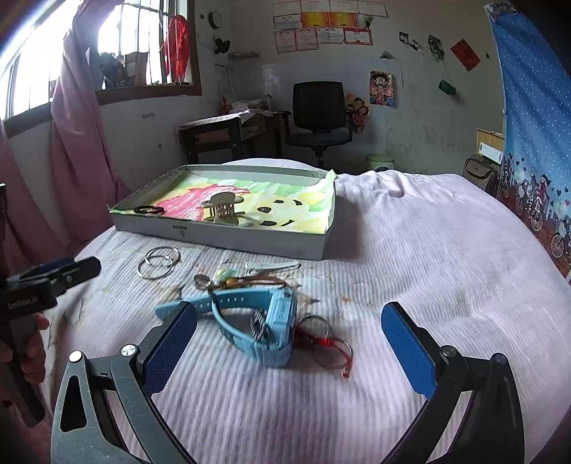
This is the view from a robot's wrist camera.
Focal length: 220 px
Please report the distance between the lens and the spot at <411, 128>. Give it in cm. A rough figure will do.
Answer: 177 cm.
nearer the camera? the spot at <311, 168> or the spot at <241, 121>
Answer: The spot at <311, 168>.
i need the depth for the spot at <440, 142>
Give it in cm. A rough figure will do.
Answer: 175 cm.
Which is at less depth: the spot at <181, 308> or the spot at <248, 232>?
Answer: The spot at <181, 308>.
